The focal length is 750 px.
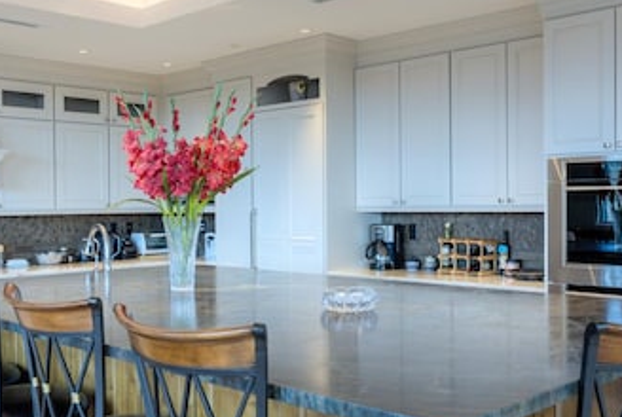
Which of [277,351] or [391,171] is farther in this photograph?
[391,171]

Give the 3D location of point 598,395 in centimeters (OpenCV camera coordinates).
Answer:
(55, 36, 145)

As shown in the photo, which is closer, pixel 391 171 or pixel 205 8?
pixel 205 8

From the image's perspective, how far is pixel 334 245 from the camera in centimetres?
535

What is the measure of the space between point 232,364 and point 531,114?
3.68 metres

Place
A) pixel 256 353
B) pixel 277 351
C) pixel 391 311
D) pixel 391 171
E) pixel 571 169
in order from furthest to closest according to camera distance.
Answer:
pixel 391 171, pixel 571 169, pixel 391 311, pixel 277 351, pixel 256 353

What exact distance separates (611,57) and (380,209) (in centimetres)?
192

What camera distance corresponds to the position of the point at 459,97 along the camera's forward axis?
495 cm

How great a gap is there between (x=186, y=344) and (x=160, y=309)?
1.04 m

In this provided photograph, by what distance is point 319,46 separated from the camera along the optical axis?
5.26 metres

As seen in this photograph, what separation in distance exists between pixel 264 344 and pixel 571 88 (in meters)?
3.23

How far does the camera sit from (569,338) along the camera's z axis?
6.19ft

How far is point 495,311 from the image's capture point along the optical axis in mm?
2402

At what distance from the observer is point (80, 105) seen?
6058mm

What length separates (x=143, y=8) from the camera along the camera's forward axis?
15.8 ft

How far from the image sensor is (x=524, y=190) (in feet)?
15.3

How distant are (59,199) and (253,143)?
1.63 m

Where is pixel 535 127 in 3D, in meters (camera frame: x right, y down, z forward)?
(1.34, -0.48, 4.61)

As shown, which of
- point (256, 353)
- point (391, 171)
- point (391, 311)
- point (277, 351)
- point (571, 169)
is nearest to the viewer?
point (256, 353)

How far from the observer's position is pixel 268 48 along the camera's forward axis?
5527 mm

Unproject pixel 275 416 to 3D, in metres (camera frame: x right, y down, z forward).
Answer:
(-0.09, 0.52, 1.86)

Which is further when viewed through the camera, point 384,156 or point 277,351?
point 384,156

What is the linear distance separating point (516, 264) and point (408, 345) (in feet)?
10.7
